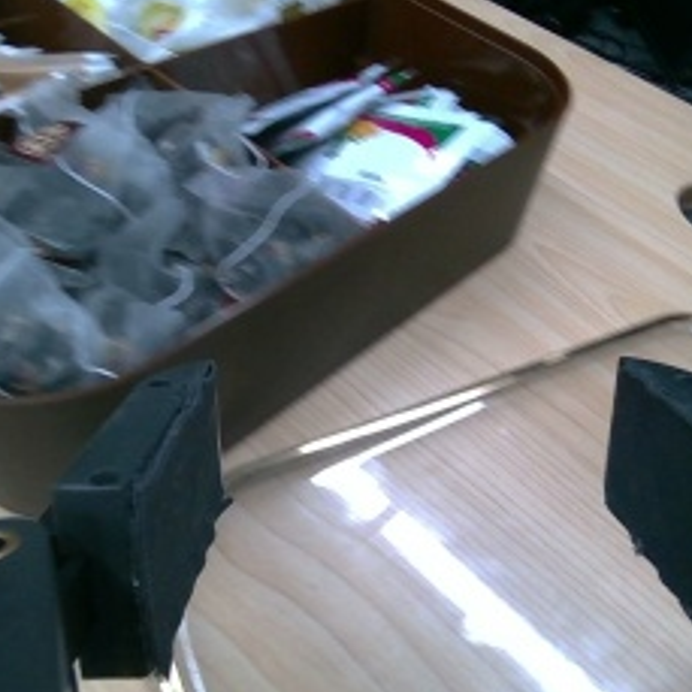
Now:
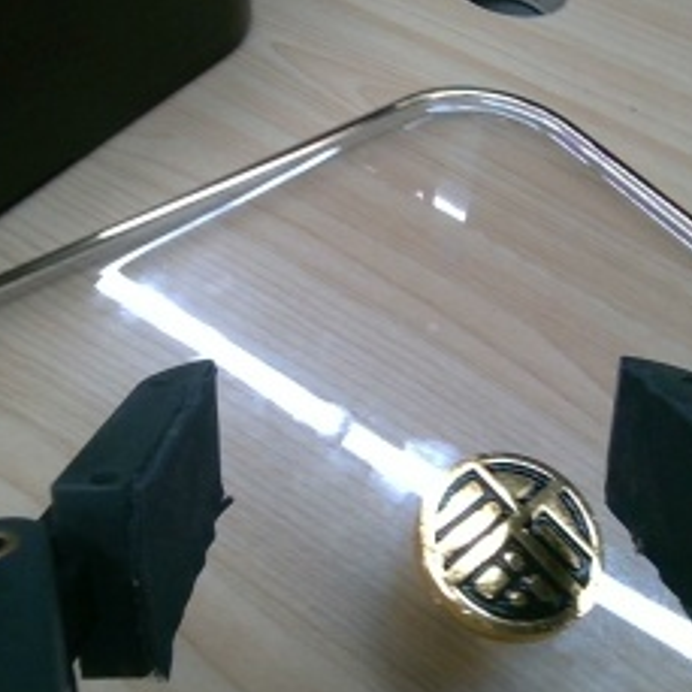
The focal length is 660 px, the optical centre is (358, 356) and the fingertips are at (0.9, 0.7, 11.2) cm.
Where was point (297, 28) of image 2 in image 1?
[554, 233]
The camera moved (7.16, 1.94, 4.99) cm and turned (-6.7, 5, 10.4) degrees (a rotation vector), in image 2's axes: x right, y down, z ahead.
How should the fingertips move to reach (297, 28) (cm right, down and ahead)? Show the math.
Match in image 1: (554, 233)
Lens distortion: small
With the camera's turn undone = (554, 233) rotated by (6.7, -5, -10.4) degrees = (466, 126)
Parallax in x = 466 - 297 = 169 px
Pixels from centre = 466 - 358 = 108 px
Depth = (focal length * move right - pixels from centre * move ahead) / parallax = (660 * 7.16 - 108 * 4.99) / 169 = (4725.6 - 538.92) / 169 = 4186.68 / 169 = 24.8 cm
Right of the camera = (x - centre x) * depth / focal length = (297 - 358) * 24.8 / 660 = -2.3 cm
Down from the camera = (y - centre y) * depth / focal length = (28 - 356) * 24.8 / 660 = -12.3 cm
From the fingertips = (right, down, depth) - fingertips = (-2.3, -12.3, 24.8) - (0.9, 0.7, 11.2) = (-3.2, -13.0, 13.6) cm
Would closing now pinch that exact spot? no
